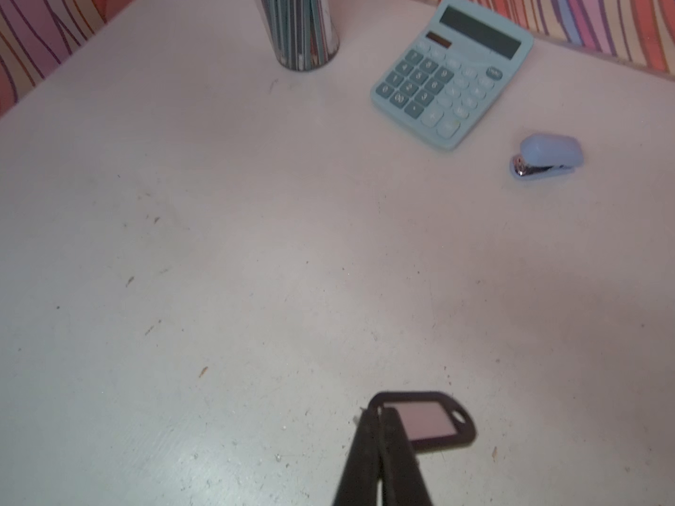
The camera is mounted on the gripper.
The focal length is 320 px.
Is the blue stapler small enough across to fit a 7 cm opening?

Yep.

